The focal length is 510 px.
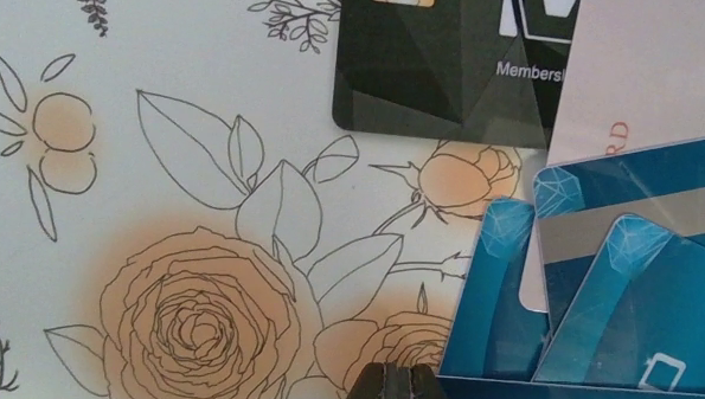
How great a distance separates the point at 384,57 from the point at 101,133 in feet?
0.167

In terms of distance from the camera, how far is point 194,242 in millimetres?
94

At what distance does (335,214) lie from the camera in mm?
94

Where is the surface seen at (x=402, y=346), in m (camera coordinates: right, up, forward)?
(0.010, -0.028, 0.097)

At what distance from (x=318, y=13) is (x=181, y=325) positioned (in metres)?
0.061

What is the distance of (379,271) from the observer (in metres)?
0.095

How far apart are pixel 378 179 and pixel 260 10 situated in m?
0.036

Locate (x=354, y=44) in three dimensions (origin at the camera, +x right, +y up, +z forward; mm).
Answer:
(1, 27, 90)

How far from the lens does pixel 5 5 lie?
3.53 inches

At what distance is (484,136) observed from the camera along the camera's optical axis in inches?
3.59

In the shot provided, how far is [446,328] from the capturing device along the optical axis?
96mm

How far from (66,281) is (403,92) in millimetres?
69

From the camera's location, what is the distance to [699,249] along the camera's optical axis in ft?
0.303

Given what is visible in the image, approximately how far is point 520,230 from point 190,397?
6.9 centimetres

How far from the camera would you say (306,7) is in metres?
0.090

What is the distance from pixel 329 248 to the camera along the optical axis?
9.5 cm

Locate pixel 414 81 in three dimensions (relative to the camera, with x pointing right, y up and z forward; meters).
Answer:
(0.011, 0.021, 0.090)
